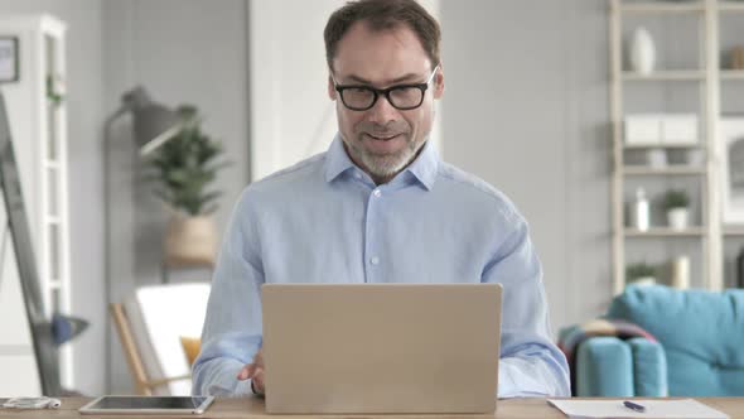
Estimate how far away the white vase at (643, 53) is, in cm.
1043.8
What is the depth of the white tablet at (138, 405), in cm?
237.9
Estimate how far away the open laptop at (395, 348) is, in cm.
225.7
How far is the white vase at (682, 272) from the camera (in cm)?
1035.5
